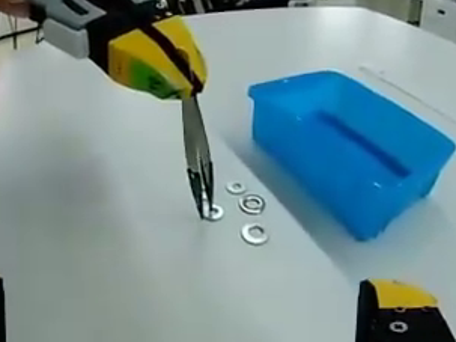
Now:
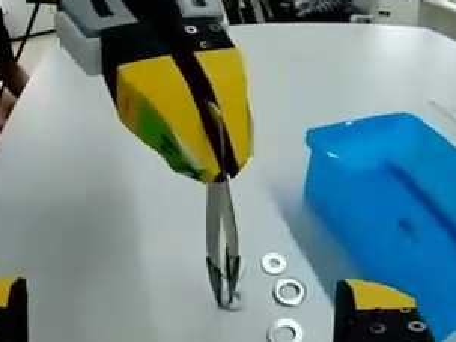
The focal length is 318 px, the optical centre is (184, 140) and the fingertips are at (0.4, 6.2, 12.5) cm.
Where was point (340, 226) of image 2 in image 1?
[286, 159]
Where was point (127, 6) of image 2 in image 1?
[94, 5]
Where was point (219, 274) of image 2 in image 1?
[199, 181]
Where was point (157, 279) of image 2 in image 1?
[138, 215]
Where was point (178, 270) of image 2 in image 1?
[156, 204]
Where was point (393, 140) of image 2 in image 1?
[324, 94]
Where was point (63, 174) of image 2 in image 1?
[46, 152]
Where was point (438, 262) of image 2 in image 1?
[372, 181]
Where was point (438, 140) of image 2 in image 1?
[361, 89]
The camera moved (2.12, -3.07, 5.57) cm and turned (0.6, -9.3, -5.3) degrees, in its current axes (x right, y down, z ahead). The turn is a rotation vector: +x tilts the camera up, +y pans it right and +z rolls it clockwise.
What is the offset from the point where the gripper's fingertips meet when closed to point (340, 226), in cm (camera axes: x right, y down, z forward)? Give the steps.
In image 1: (286, 159)
Lens distortion: too large to triangulate
Depth ≈ 18.6 cm
Right of the camera ≈ 10.3 cm
Down from the camera ≈ 5.7 cm
From the fingertips = (right, down, depth) − fingertips = (10.3, 5.7, 18.6) − (0.4, 6.2, 12.5) = (9.9, -0.5, 6.1) cm
Between the fingers? no
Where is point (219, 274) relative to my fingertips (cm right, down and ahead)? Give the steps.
In image 1: (199, 181)
Lens distortion: too large to triangulate
Depth ≈ 13.6 cm
Right of the camera ≈ 1.6 cm
Down from the camera ≈ 6.2 cm
From the fingertips = (right, down, depth) − fingertips = (1.6, 6.2, 13.6) − (0.4, 6.2, 12.5) = (1.2, 0.0, 1.1) cm
Between the fingers? maybe
